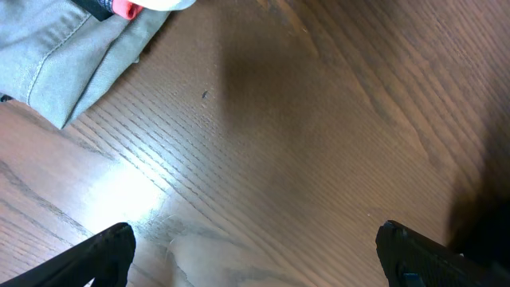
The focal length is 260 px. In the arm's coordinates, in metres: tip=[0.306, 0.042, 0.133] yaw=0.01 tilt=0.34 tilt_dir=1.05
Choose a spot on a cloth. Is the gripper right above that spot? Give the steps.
Cloth: at (68, 52)
Where the gripper would land: (228, 154)
Offset right in the picture: about -0.102 m
Offset up in the picture: about 0.078 m
Picture right, in the arm's axes = (cos(yaw), sin(yaw)) = (cos(0.01), sin(0.01)) = (1.000, 0.010)
Picture up, in the arm's axes = (-sin(yaw), cos(yaw)) = (-0.010, 1.000)
Move = offset right * picture right + offset up * picture up = -0.102 * (1.000, 0.010) + 0.078 * (-0.010, 1.000) = (-0.103, 0.077) m
Goal = tip + move = (0.306, 0.042) + (-0.103, 0.077) = (0.203, 0.119) m
Length of the move = sqrt((-0.103)^2 + 0.077^2) = 0.129 m
Lined up (within 0.02 m)? 0.129 >= 0.02, so no
